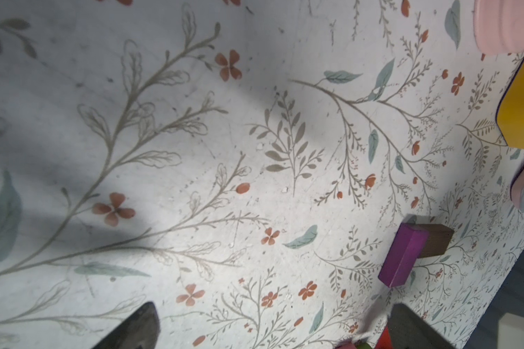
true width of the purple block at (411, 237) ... 3 cm
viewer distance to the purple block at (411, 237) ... 21 cm
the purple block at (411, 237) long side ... 6 cm
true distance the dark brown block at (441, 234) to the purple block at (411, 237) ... 5 cm
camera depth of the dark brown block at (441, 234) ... 24 cm
